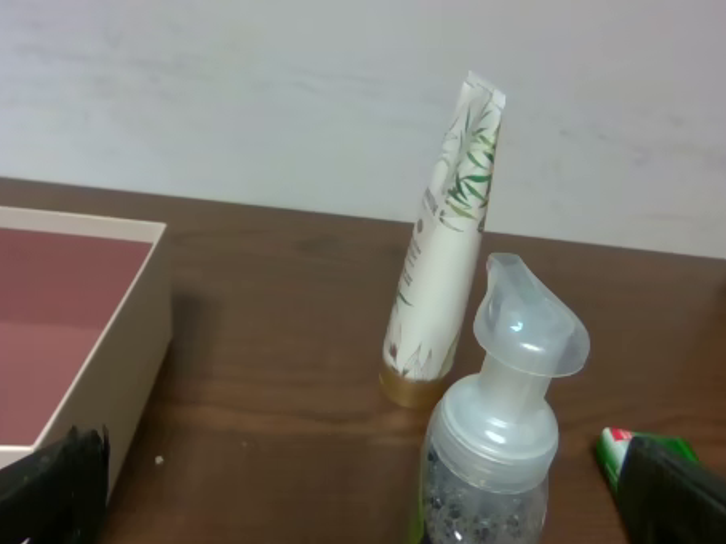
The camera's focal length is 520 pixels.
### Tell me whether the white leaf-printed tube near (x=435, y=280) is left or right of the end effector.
Right.

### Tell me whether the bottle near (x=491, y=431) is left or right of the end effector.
Right.

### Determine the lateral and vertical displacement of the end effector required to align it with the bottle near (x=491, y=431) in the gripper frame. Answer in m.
Right: 0.041m, then down: 0.040m.

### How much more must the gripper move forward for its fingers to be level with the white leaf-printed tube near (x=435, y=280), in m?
0.205m.

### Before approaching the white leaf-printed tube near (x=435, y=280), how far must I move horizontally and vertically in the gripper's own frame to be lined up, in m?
Right: 0.042m, then down: 0.052m.

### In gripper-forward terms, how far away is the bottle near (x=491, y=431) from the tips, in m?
0.060m.

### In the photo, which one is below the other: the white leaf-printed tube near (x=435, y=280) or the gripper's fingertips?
The gripper's fingertips.

